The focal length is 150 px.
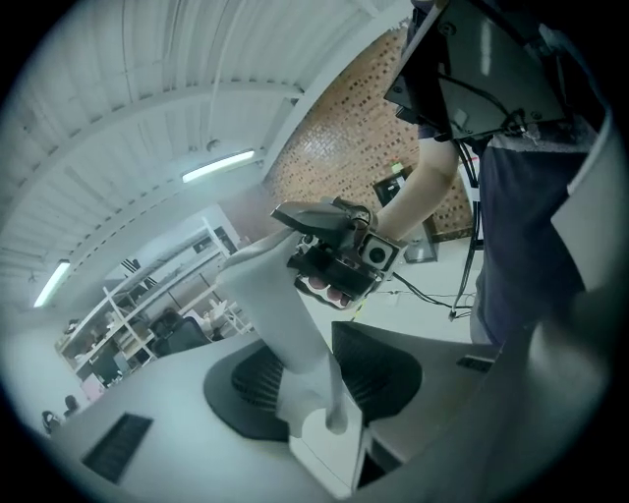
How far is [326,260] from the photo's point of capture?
0.588ft

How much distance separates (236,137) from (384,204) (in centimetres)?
254.9

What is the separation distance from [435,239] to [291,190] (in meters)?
2.735

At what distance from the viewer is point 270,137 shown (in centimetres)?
254.0

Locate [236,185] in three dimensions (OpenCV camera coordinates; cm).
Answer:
(-164.2, -135.3, 299.9)

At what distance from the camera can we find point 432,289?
1.138 m

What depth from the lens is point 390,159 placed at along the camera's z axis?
1.522 meters

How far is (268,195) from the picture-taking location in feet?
12.126

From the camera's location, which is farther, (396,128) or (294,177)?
(294,177)

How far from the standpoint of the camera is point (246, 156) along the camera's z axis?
2.163 m

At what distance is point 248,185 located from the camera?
10.462ft

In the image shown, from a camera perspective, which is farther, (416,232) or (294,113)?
(294,113)

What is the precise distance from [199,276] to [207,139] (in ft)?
9.941

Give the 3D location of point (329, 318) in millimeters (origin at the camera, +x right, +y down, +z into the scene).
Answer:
(238, 877, 1654)

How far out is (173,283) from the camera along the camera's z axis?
1805mm

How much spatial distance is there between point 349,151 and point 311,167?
783mm

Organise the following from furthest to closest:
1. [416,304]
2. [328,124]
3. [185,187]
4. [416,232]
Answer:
[185,187] > [328,124] > [416,232] > [416,304]

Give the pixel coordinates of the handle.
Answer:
[279,305]
